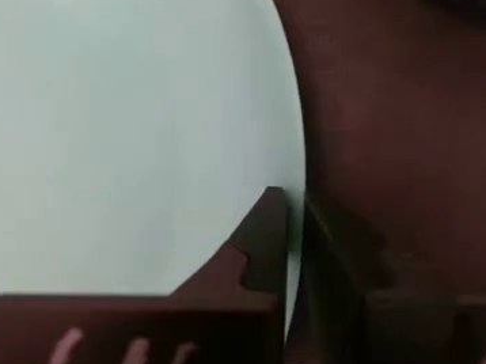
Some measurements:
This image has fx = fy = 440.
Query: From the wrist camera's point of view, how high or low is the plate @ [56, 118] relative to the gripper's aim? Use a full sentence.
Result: The gripper-frame vertical offset from the gripper line to the plate @ [56, 118] comes out to 0.009 m up.
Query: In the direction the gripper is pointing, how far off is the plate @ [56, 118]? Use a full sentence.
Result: The axial distance from the jaws to the plate @ [56, 118] is 0.038 m.
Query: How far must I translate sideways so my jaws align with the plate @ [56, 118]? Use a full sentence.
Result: The left/right displacement of the plate @ [56, 118] relative to the tool tip is 0.071 m left.
